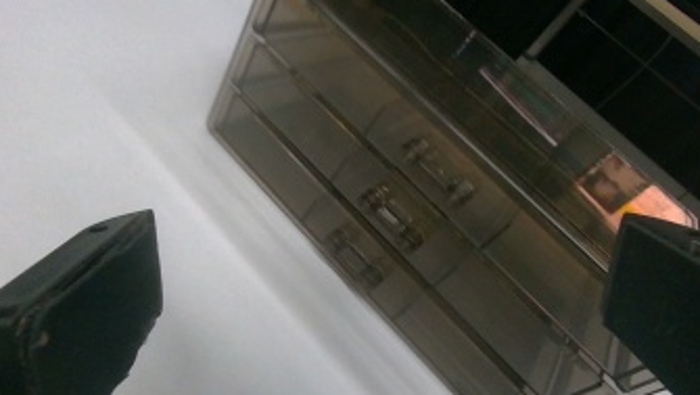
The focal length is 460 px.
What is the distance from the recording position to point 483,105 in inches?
11.82

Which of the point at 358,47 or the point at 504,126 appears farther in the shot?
the point at 504,126

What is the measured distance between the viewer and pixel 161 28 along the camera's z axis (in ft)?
1.007

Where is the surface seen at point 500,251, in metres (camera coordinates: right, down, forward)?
(0.063, 0.023, 0.191)

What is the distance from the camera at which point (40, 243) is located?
180mm

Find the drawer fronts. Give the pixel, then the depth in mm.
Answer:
(404,210), 209 mm

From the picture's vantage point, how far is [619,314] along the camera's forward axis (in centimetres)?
8.6

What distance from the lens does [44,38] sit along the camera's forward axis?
25.0 centimetres

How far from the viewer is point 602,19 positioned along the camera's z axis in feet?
4.693

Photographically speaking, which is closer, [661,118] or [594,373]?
[594,373]

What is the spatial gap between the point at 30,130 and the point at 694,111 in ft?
5.645

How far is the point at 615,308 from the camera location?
8.7cm

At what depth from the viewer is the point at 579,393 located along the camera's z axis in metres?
0.194

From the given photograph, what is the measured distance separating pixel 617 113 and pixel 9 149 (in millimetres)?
1707

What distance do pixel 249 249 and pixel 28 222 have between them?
0.096 m

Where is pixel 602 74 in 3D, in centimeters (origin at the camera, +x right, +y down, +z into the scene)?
(81.4, -39.7, 149.0)

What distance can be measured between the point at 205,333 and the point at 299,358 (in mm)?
44

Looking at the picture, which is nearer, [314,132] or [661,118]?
[314,132]
